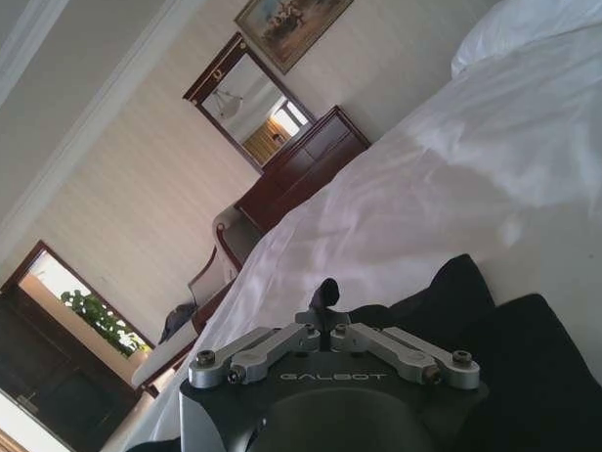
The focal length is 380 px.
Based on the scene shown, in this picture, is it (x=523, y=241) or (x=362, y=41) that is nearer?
(x=523, y=241)

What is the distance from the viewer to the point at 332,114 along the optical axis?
2902 mm

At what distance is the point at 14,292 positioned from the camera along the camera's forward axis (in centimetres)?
450.2

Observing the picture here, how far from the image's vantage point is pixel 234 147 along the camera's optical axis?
351.5 cm

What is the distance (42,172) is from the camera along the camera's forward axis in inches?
151.40

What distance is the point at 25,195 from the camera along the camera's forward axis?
12.896 feet

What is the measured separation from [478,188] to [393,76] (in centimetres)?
308.7

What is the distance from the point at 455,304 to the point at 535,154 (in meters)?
0.19

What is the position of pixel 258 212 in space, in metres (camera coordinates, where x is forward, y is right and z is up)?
(3.224, -0.354, 0.111)

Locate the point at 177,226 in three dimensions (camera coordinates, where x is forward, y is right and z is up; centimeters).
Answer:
(389.6, -125.3, -0.5)

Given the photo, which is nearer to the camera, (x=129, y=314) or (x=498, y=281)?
(x=498, y=281)

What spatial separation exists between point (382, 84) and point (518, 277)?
325.6 centimetres

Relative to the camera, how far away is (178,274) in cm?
405.4

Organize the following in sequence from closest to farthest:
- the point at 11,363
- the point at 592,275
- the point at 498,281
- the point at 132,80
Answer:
the point at 592,275 < the point at 498,281 < the point at 132,80 < the point at 11,363

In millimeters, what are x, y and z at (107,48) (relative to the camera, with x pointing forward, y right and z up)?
(3093, -1566, 1434)

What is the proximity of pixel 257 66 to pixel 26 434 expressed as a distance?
4.39m

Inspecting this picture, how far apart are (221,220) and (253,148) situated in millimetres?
856

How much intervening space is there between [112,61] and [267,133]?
1.46 meters

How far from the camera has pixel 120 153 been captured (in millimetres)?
3755

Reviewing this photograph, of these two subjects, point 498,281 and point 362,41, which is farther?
point 362,41

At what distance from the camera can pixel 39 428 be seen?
3.90 metres

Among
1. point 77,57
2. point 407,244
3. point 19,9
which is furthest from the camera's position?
point 77,57

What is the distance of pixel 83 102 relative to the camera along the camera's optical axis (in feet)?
11.34
